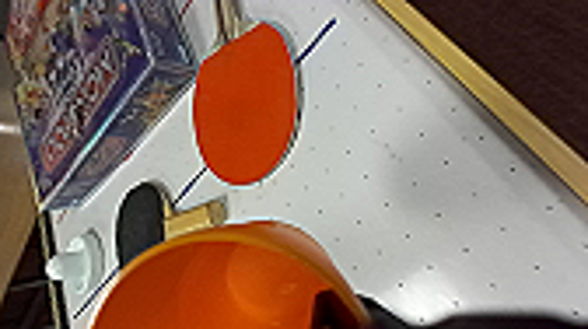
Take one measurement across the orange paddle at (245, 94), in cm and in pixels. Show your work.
Physical size ≈ 16.0 cm
Opposite edges: (245, 26), (245, 183)
Size in pixels = 183 - 26 = 157 px
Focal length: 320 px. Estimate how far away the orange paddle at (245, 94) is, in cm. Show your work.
Depth = focal length * physical size / size in pixels = 320 * 16.0 / 157 = 32.6 cm
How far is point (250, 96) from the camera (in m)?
0.32
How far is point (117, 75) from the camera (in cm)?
38.5
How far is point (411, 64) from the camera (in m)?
0.23
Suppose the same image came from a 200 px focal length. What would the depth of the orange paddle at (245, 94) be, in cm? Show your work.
Depth = focal length * physical size / size in pixels = 200 * 16.0 / 157 = 20.4 cm
